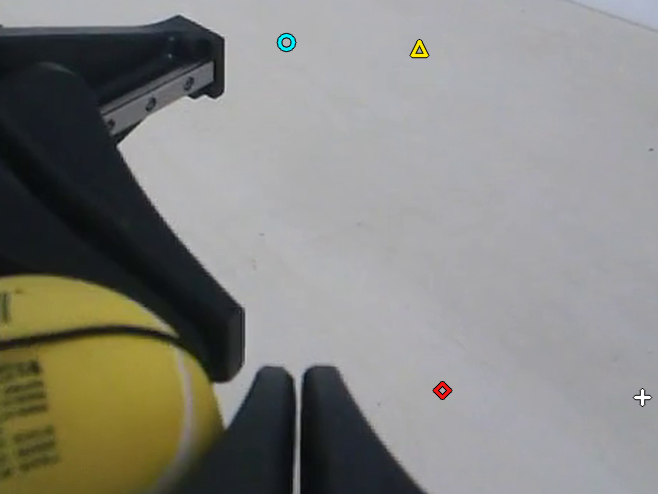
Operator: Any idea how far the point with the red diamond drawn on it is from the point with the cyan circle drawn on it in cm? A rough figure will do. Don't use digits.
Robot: thirty-six centimetres
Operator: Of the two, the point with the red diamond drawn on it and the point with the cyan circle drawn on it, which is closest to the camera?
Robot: the point with the red diamond drawn on it
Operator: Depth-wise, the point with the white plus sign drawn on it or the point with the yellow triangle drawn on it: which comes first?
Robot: the point with the white plus sign drawn on it
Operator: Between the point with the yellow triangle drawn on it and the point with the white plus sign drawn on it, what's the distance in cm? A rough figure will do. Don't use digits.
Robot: thirty-four centimetres
